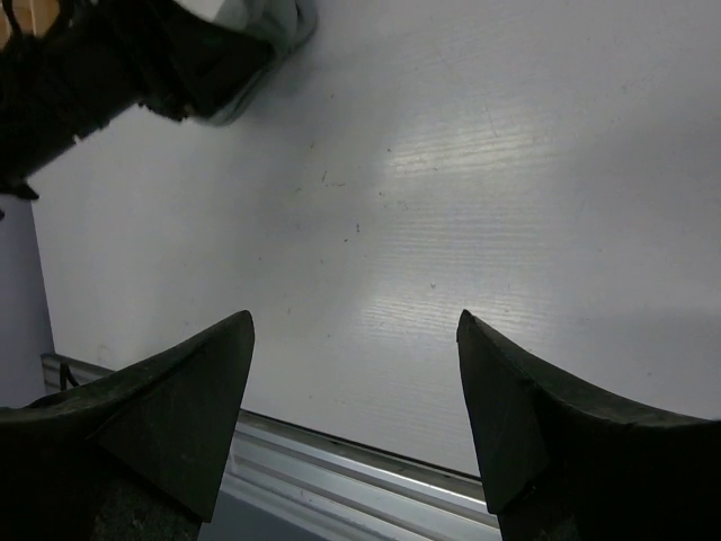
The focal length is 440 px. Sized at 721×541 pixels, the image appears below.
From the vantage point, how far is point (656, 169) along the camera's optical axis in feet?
0.758

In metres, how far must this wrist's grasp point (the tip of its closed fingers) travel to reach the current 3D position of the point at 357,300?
0.206

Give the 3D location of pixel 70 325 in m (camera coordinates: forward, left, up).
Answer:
(0.678, 0.463, -0.088)

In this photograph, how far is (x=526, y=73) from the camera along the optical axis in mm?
261

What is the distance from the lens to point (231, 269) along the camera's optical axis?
1.440 feet

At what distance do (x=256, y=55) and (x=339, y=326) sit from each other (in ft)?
0.724

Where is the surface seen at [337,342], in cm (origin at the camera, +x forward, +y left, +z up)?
(37.3, 2.7, -6.2)

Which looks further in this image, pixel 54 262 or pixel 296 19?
pixel 54 262

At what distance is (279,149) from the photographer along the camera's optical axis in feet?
1.249

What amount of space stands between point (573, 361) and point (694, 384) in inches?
2.37

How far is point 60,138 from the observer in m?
0.276

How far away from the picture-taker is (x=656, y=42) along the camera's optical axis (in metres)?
0.224

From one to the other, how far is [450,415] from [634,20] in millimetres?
266

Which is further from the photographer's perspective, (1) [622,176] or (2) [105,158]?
(2) [105,158]

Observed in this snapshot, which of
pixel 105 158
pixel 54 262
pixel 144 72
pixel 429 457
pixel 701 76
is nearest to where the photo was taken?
pixel 701 76

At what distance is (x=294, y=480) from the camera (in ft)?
1.393

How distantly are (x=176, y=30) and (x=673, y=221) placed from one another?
316mm

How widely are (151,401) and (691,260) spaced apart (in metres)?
0.256

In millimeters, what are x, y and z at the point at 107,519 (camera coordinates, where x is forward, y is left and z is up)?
(72, 43, -41)

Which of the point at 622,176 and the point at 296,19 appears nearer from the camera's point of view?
the point at 622,176

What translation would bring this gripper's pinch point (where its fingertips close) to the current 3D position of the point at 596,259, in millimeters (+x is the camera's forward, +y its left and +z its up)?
(104, -136, 23)

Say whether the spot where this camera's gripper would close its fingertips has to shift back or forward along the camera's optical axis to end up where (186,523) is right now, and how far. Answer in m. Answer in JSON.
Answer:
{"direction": "back", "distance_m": 0.052}

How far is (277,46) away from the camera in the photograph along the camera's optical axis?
34.5 centimetres

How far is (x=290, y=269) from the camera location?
0.393m

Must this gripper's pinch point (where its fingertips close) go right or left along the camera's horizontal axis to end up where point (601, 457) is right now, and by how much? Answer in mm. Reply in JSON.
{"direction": "right", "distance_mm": 34}

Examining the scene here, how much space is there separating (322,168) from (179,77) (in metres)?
0.119

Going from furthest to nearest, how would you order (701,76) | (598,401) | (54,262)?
(54,262) → (701,76) → (598,401)
